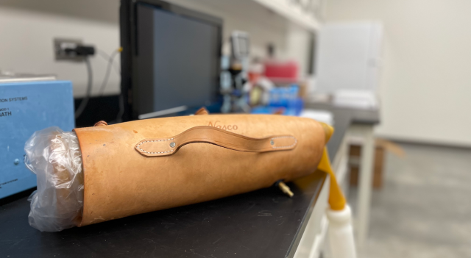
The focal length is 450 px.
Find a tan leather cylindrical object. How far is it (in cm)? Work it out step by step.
Position in the image: (190, 161)
Opposite edges: (84, 176), (324, 139)
Span in the image = √((324 − 84)² + (176 − 139)²) = 243 px
True span ≈ 35.4 cm
Distance from the camera = focal length × true span ÷ span in the image = 450 × 35.4 ÷ 243 = 65.6 cm
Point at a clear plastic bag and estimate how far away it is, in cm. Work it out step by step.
Position in the image: (55, 179)
Opposite edges: (53, 127), (57, 231)
Span in the image = √((57 − 53)² + (231 − 127)²) = 104 px
True span ≈ 13.8 cm
Distance from the camera = focal length × true span ÷ span in the image = 450 × 13.8 ÷ 104 = 59.7 cm
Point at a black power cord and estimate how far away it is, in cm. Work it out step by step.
Position in the image: (85, 56)
Opposite edges: (81, 114), (92, 46)
Span in the image = √((92 − 81)² + (114 − 46)²) = 69 px
True span ≈ 18.0 cm
Distance from the camera = focal length × true span ÷ span in the image = 450 × 18.0 ÷ 69 = 117.4 cm
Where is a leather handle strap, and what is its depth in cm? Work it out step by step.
Position in the image: (214, 139)
Opposite edges: (136, 145), (296, 140)
Span in the image = √((296 − 136)² + (145 − 140)²) = 160 px
True span ≈ 23.0 cm
Distance from the camera = focal length × true span ÷ span in the image = 450 × 23.0 ÷ 160 = 64.7 cm
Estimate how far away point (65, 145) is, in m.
0.592
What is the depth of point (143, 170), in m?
0.614
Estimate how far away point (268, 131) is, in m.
0.729
